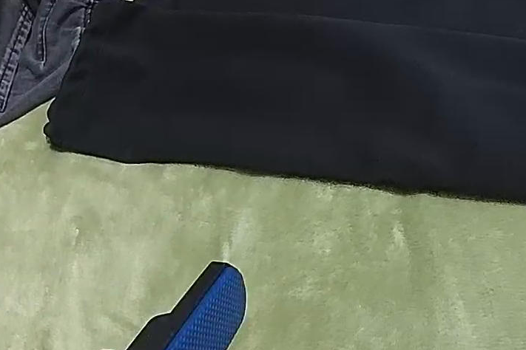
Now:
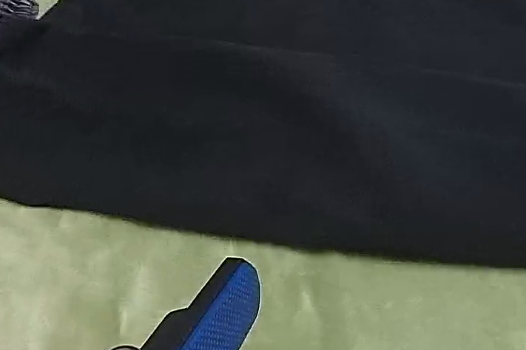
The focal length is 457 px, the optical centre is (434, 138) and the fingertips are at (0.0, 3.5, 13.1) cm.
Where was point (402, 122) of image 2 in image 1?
[477, 82]
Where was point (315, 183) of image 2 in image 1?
[404, 134]
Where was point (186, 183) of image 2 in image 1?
[284, 136]
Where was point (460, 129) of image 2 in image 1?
out of view
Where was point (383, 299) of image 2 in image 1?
[467, 234]
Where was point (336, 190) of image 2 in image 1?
[423, 140]
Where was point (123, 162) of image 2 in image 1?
[223, 121]
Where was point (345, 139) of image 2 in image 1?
[428, 96]
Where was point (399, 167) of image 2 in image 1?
[478, 121]
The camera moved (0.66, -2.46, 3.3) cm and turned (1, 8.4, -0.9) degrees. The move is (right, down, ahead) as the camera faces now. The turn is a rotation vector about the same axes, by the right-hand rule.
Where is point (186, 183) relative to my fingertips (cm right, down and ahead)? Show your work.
In image 1: (284, 136)
Lens distortion: too large to triangulate
Estimated depth ≈ 23.6 cm
Right of the camera ≈ -14.4 cm
Down from the camera ≈ 2.6 cm
From the fingertips = (right, down, depth) - fingertips = (-14.4, 2.6, 23.6) - (0.0, 3.5, 13.1) = (-14.4, -0.9, 10.5) cm
Would closing now pinch that exact spot? no
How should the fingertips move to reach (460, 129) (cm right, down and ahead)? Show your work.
In image 1: out of view, so can't triangulate
Estimated depth ≈ 28.8 cm
Right of the camera = (x - centre x) × depth / focal length = (460 - 434) × 28.8 / 457 = 1.6 cm
Down from the camera = (y - centre y) × depth / focal length = (129 - 138) × 28.8 / 457 = -0.6 cm
From the fingertips = (right, down, depth) - fingertips = (1.6, -0.6, 28.8) - (0.0, 3.5, 13.1) = (1.6, -4.1, 15.7) cm
Would closing now pinch that exact spot? no
